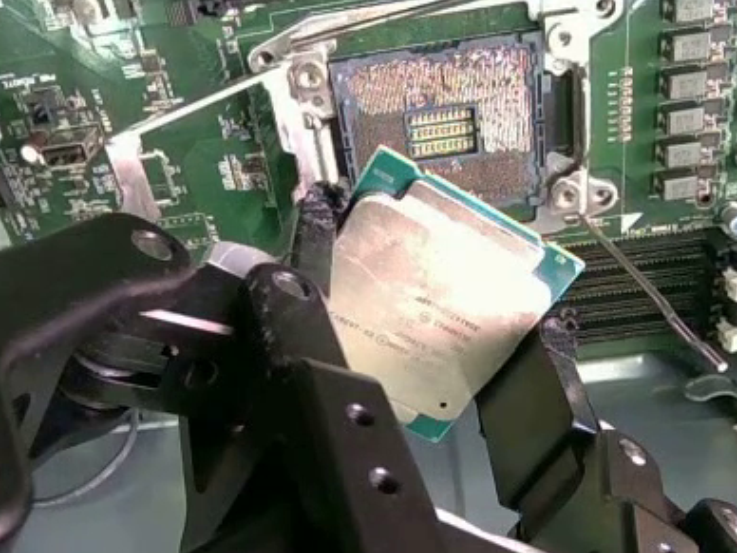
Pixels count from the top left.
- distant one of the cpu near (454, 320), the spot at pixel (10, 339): cpu near (454, 320)
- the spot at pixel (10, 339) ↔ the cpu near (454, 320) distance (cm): 8.4
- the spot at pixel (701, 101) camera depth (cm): 21.8
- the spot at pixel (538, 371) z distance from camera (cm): 14.0
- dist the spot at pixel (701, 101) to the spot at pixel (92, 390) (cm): 18.8
